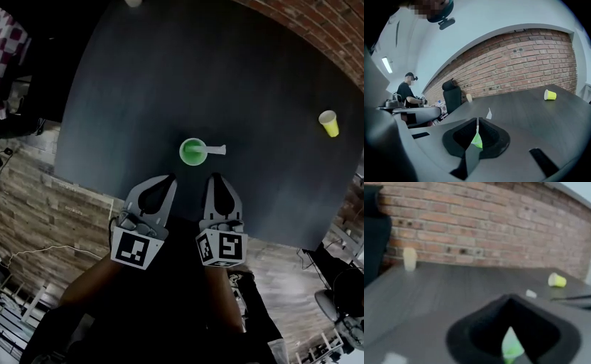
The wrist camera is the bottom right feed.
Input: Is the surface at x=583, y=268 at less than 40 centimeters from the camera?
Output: no
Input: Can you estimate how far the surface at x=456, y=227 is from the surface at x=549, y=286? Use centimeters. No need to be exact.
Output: 61 centimeters
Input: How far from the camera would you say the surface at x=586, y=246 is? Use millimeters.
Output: 812 millimeters
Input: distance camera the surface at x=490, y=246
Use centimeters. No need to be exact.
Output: 68 centimeters
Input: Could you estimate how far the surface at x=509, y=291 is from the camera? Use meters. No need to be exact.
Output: 0.49 meters
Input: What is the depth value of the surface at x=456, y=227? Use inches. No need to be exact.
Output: 24 inches
